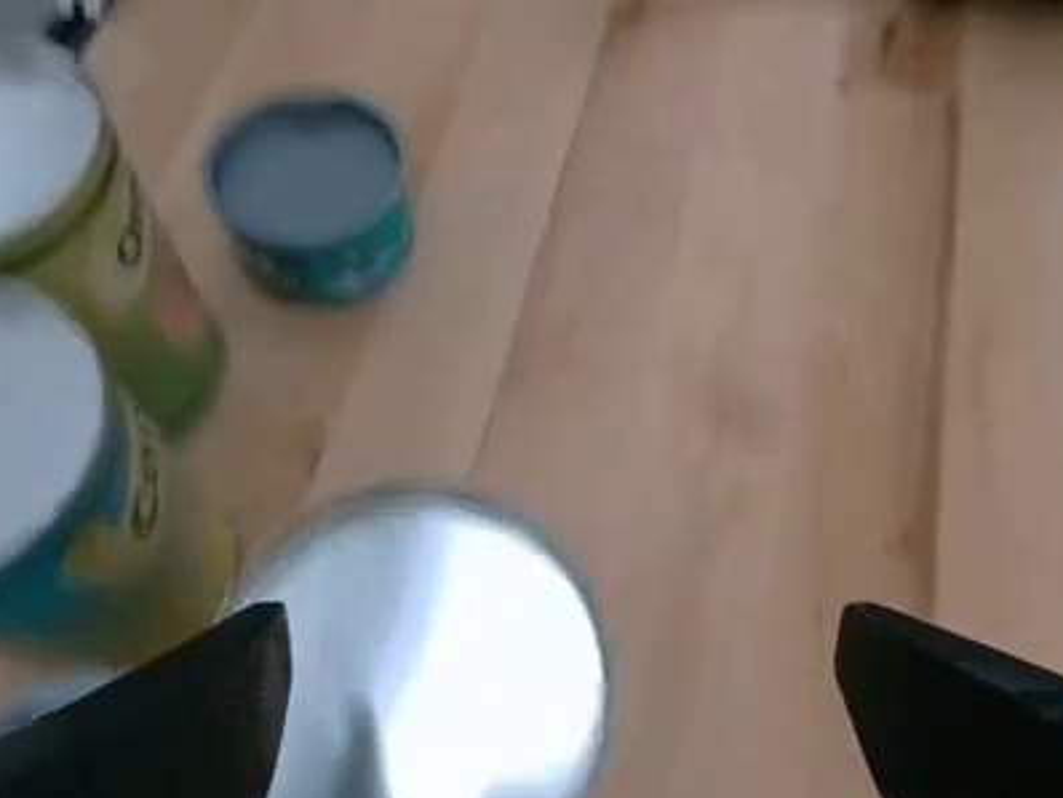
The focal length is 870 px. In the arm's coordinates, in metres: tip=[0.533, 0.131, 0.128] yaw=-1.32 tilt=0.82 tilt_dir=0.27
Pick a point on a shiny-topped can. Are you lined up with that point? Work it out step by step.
Shiny-topped can: at (444, 735)
Where the gripper would land if lowered straight down: (565, 695)
Offset right in the image ~ -0.019 m
Offset up in the image ~ -0.006 m
Image right, in the arm's axes = (cos(yaw), sin(yaw)) = (cos(-1.32), sin(-1.32)) = (0.248, -0.969)
Image up, in the arm's axes = (-sin(yaw), cos(yaw)) = (0.969, 0.248)
Move = offset right * image right + offset up * image up = -0.019 * (0.248, -0.969) + (-0.006) * (0.969, 0.248) = (-0.011, 0.017) m
New position = tip + move = (0.533, 0.131) + (-0.011, 0.017) = (0.522, 0.148) m
Length of the move = sqrt((-0.011)**2 + 0.017**2) = 0.02025 m
Lined up (within 0.02 m)? 0.02025 >= 0.02, so no
